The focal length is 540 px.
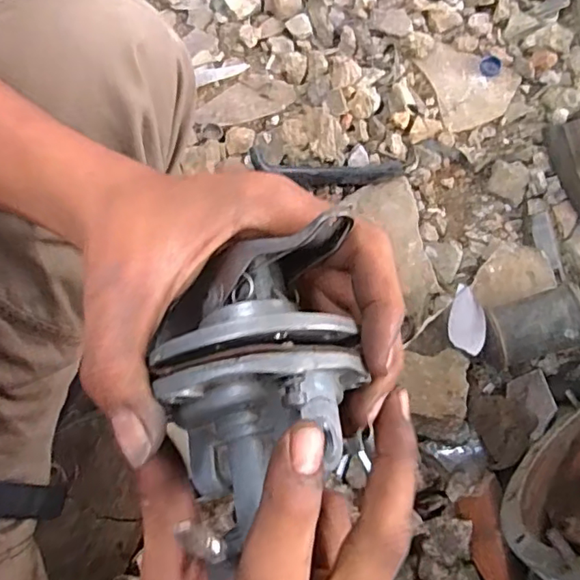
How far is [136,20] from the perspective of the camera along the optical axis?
29.7cm

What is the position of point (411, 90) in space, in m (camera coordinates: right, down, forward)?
(0.177, -0.289, 0.763)

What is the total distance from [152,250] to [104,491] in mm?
488

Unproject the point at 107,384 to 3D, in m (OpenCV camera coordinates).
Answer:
(-0.053, 0.028, 0.167)

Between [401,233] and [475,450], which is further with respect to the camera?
[401,233]

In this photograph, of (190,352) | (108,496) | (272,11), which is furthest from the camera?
(272,11)

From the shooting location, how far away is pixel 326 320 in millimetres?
172

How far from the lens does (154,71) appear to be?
304mm

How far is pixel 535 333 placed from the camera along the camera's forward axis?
617 millimetres

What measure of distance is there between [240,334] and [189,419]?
0.037 metres

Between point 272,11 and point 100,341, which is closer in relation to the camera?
point 100,341

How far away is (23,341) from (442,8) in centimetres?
73.0

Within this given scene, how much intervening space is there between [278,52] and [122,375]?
0.721 meters

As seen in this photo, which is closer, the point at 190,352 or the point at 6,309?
the point at 190,352

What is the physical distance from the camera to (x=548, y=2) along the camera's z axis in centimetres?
75.7

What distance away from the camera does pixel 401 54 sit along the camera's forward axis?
0.780 meters

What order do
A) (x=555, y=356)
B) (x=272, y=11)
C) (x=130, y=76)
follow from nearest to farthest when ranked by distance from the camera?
1. (x=130, y=76)
2. (x=555, y=356)
3. (x=272, y=11)

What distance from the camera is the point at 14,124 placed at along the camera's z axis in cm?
23.4

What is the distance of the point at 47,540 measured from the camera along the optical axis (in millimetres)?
583

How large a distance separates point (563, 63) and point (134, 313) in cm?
80.2

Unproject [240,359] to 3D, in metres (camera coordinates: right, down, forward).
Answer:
(-0.014, 0.020, 0.160)

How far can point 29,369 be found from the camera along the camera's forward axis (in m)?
0.360

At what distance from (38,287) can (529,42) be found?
745mm
